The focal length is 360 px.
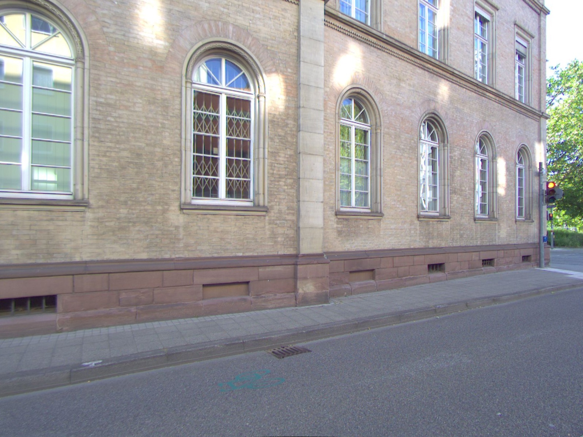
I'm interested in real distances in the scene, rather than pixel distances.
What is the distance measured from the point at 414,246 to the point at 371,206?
1.87 m

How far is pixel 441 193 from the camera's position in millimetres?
10459

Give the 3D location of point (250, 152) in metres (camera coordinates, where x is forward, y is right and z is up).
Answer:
(6.81, -0.76, 1.20)

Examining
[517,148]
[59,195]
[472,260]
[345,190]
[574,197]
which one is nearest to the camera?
[59,195]

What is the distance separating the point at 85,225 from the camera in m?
5.37

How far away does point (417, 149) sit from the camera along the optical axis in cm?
978

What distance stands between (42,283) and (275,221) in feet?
12.1

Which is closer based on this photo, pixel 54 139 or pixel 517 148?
pixel 54 139

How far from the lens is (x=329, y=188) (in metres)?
7.80

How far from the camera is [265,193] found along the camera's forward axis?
21.9ft

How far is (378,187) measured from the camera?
870cm

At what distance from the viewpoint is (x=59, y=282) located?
5.12 meters

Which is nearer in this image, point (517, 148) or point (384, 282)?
point (384, 282)

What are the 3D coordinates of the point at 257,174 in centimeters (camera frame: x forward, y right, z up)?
(668, -63, 79)

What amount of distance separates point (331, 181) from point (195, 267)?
3.44 metres

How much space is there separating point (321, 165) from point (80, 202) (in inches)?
177

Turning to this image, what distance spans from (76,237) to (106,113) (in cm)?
185

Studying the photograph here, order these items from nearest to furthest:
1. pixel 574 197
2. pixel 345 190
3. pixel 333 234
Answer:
pixel 333 234
pixel 345 190
pixel 574 197

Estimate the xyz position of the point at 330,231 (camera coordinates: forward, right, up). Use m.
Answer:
(7.79, 0.85, -0.28)

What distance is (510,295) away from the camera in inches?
326

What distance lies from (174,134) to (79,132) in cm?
134

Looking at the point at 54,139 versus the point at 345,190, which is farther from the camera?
the point at 345,190

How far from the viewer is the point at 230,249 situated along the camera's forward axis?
6.38m
